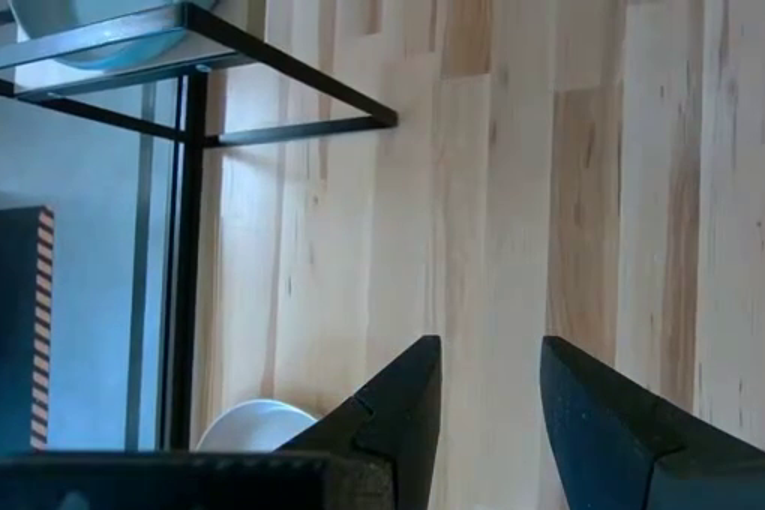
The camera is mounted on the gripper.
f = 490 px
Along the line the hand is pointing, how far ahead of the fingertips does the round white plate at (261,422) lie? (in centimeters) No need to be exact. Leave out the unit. 23
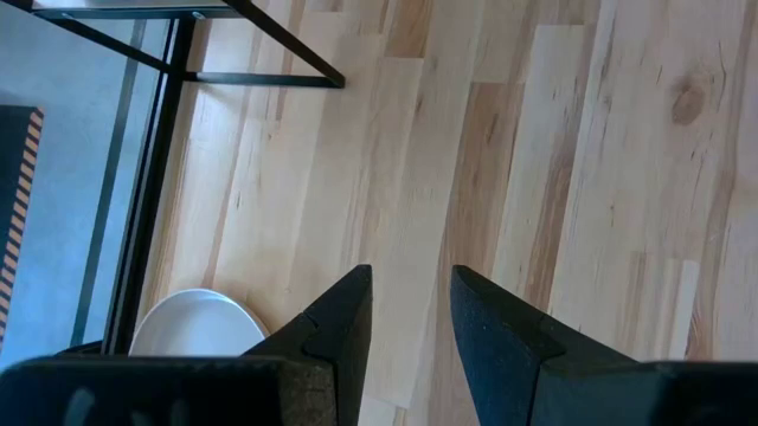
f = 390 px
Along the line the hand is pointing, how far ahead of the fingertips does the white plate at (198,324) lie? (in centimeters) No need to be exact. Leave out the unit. 23
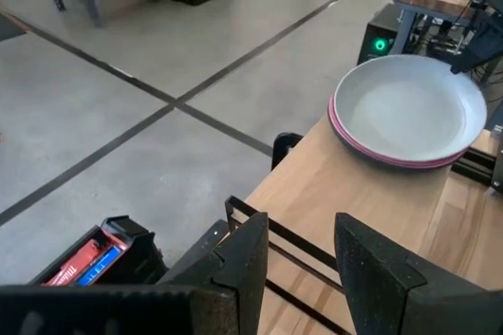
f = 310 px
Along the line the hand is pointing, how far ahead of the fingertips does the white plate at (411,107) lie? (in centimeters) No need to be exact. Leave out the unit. 36
